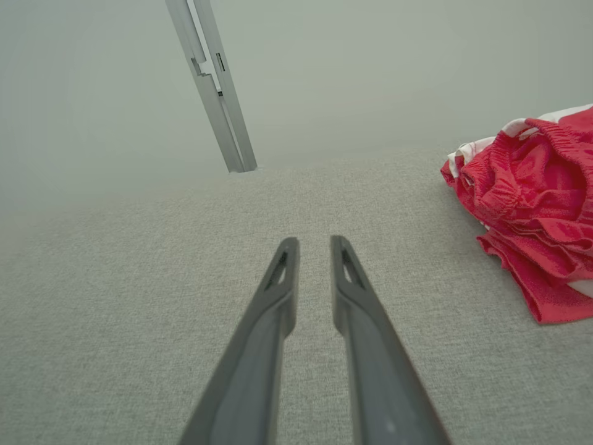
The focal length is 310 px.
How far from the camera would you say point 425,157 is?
0.387 meters

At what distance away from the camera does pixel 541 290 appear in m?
0.188

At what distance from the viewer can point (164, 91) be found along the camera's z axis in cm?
67.0

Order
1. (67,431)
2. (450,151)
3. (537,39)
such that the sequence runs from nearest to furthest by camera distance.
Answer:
(67,431), (450,151), (537,39)

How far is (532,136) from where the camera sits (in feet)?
0.742

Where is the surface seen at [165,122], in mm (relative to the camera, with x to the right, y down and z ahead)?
(-308, -234, 710)

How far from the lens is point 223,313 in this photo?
230 millimetres

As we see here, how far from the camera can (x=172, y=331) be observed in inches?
8.92

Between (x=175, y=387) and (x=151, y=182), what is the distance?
0.711m

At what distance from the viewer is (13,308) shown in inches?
11.15

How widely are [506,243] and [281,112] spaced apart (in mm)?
575

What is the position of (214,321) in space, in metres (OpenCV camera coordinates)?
(-0.062, 0.073, 0.227)

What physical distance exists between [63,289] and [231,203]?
18.7 centimetres

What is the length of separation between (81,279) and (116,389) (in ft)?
0.476

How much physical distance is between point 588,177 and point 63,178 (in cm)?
101.9

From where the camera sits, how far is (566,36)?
1.897 ft

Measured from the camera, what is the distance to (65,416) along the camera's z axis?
192mm

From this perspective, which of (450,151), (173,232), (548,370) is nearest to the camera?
(548,370)

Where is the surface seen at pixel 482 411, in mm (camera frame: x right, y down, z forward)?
(96, 98, 153)

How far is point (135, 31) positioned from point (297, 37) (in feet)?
1.071

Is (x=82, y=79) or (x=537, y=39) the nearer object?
(x=537, y=39)

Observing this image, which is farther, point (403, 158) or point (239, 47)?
point (239, 47)

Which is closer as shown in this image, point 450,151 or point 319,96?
point 450,151
